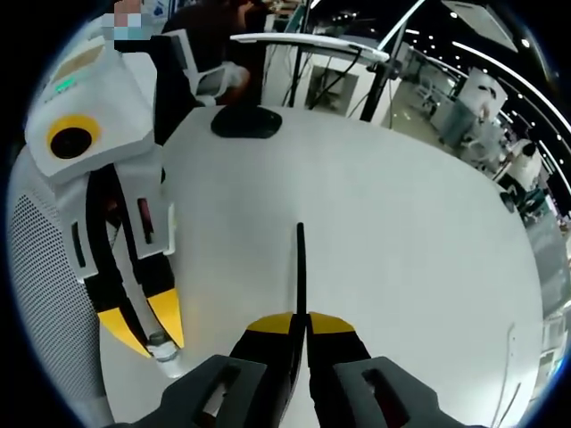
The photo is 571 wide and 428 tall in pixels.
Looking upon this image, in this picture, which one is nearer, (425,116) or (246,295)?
(246,295)

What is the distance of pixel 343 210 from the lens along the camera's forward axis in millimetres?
190

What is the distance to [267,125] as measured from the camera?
22.1 centimetres

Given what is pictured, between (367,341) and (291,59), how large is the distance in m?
1.57

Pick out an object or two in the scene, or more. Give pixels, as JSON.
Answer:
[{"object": "thin black cable", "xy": [300, 268]}]

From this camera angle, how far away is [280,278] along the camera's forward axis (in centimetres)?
14.4

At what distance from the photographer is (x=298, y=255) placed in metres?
0.15

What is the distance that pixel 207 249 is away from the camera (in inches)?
5.79

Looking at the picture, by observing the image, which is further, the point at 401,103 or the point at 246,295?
the point at 401,103

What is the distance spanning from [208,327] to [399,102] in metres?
4.24

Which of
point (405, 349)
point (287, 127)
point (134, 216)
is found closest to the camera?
point (134, 216)

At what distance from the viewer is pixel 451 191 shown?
0.26 m

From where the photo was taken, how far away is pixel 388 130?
1.063ft

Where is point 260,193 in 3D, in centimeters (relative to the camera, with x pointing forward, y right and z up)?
(18.6, -3.3, 2.9)

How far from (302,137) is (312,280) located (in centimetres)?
19.6

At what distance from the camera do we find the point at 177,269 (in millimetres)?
132

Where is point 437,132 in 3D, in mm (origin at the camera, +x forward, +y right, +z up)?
(2397, 2612, 1626)

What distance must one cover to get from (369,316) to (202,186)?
8.03 inches
